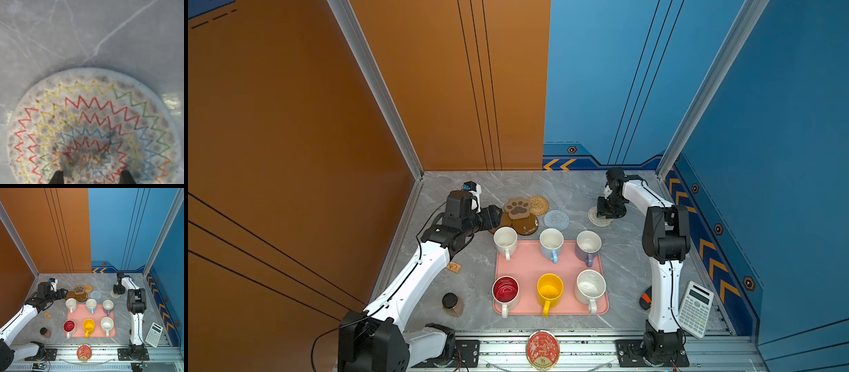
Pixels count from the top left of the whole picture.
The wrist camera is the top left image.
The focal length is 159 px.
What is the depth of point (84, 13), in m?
0.081
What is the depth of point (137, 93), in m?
0.083
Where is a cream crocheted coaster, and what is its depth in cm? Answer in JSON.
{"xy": [94, 122], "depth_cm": 8.9}
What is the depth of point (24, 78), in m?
0.094
